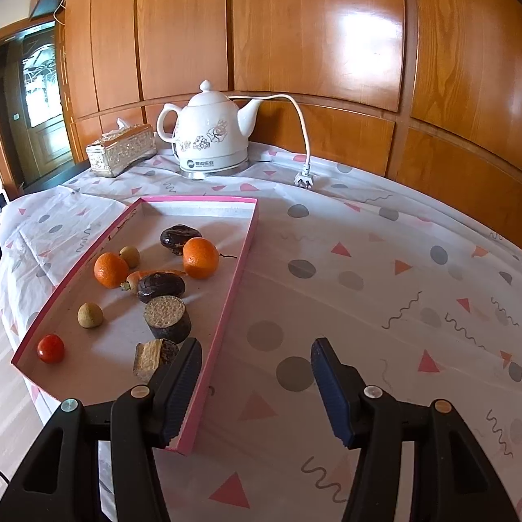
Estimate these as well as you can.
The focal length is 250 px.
Need depth of the fruit chunk located at (89, 315) from the camera.
[a] 19.3 centimeters [b] 9.2 centimeters [c] 40.8 centimeters [d] 4.4 centimeters
-> a
what depth is the dark fruit located at (175, 236) at
[a] 15.4 centimeters [b] 26.0 centimeters
-> b
The orange located at (200, 254) — how wide is it in reality?
[a] 3.4 centimeters [b] 2.1 centimeters [c] 5.7 centimeters [d] 9.3 centimeters
-> a
Tell me: the tray located at (93, 373) or the orange located at (200, 254), which is nearer the camera?
[a] the orange [b] the tray
-> b
